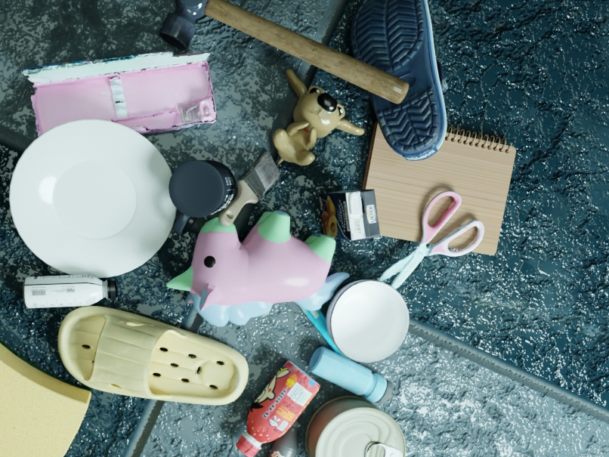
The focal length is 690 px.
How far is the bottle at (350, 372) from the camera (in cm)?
98.1
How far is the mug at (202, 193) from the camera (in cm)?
89.7
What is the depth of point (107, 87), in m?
0.820
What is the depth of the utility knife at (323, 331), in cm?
98.1
